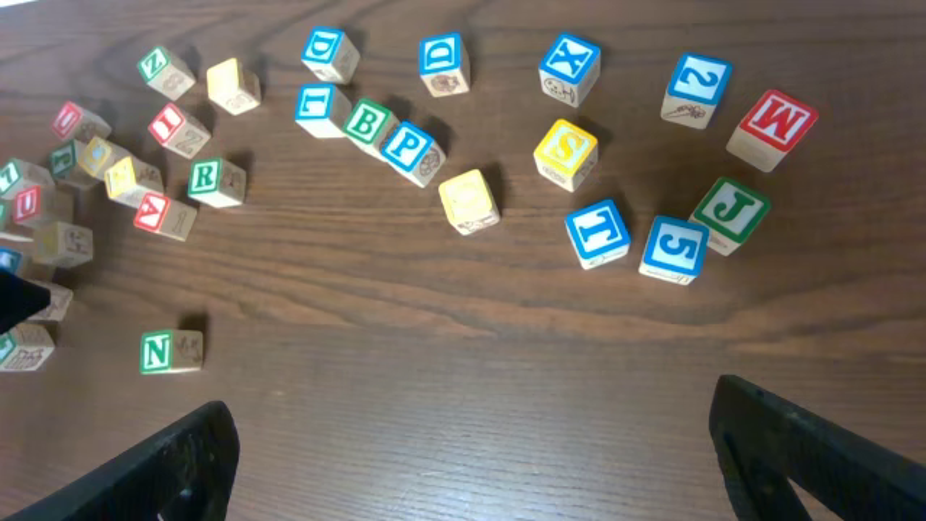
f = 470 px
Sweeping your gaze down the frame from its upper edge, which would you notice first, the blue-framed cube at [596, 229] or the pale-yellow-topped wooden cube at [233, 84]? the pale-yellow-topped wooden cube
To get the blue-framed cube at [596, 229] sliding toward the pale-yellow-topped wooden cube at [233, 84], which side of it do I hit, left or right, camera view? right
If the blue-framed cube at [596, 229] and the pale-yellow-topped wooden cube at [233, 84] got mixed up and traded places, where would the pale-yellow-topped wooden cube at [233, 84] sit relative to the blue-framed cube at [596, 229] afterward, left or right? right
